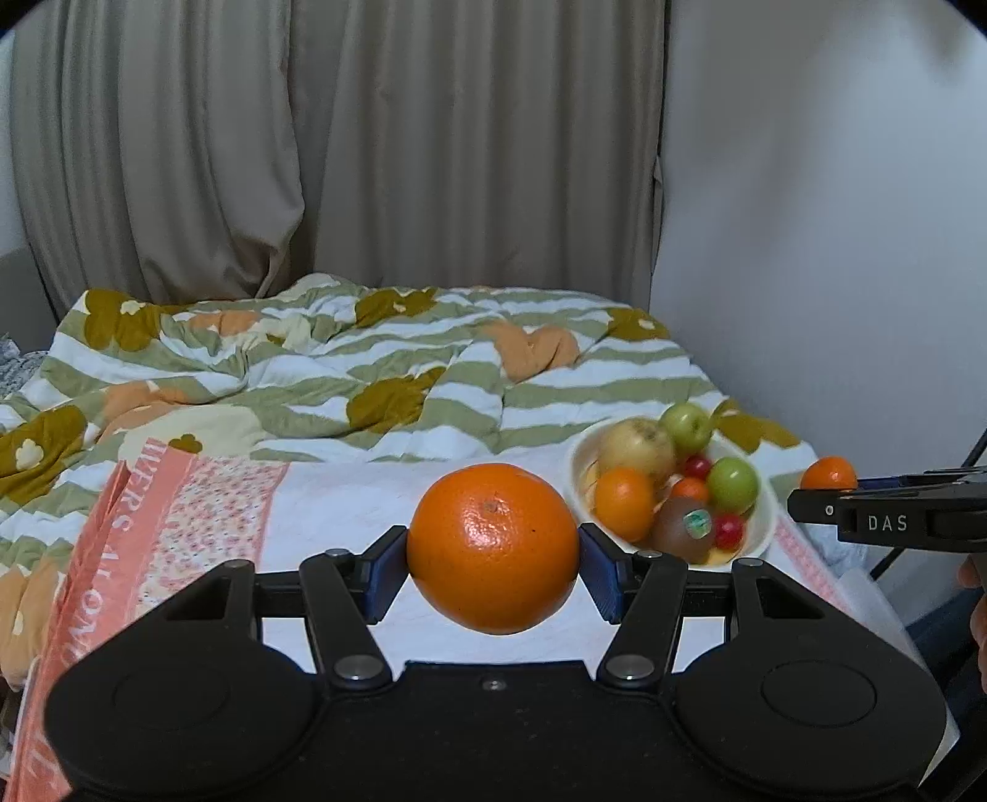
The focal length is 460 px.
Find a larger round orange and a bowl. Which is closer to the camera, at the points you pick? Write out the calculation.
Larger round orange: at (491, 533), depth ~ 12.7 cm
Bowl: at (580, 474), depth ~ 40.9 cm
Compare the depths: 12.7 < 40.9
Closer: larger round orange
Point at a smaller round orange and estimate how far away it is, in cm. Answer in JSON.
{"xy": [625, 491], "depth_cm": 33.5}
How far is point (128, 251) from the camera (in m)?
1.021
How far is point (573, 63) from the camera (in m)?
1.059
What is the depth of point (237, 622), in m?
0.073
